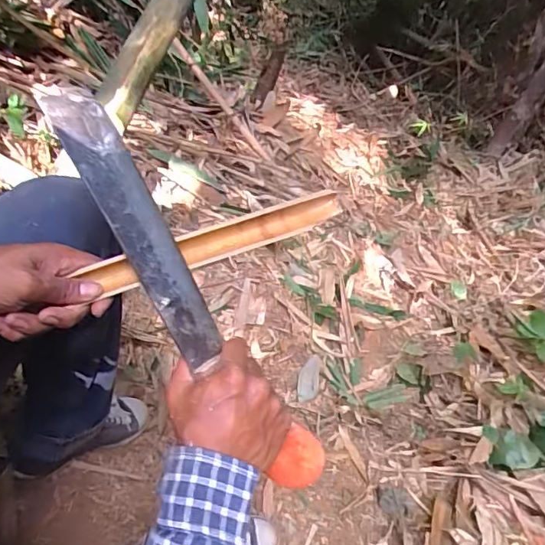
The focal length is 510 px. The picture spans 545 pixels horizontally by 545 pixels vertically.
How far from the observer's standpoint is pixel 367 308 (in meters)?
1.646

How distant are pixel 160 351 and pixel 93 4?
1724 millimetres

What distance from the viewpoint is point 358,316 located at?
5.249 ft

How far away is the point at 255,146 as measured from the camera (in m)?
2.102

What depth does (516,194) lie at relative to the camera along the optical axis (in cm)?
262.8

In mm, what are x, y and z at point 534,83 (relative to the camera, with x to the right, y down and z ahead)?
(1215, -875, 2395)

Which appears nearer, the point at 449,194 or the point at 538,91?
the point at 538,91

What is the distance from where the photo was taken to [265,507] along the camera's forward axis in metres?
0.904

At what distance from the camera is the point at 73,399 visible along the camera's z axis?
702 mm

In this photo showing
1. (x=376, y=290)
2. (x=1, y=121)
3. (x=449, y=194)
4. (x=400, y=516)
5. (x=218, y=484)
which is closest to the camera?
(x=218, y=484)

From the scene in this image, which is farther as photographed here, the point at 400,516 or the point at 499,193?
the point at 499,193

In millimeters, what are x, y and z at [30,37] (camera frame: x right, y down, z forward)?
(-785, -763, 1629)

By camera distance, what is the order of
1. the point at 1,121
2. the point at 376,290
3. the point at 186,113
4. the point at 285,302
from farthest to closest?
the point at 186,113
the point at 376,290
the point at 285,302
the point at 1,121

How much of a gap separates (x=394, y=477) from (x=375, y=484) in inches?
1.88

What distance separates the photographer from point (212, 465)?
15.31 inches

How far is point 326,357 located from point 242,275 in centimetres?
33.2

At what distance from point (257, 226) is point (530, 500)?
2.849ft

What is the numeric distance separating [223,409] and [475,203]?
2524 millimetres

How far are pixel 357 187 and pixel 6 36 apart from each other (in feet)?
5.696

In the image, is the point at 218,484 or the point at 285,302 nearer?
the point at 218,484

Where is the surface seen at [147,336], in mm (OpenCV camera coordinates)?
(-291, 148, 1177)

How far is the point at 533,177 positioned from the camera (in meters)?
2.620

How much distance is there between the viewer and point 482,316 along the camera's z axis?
6.148ft
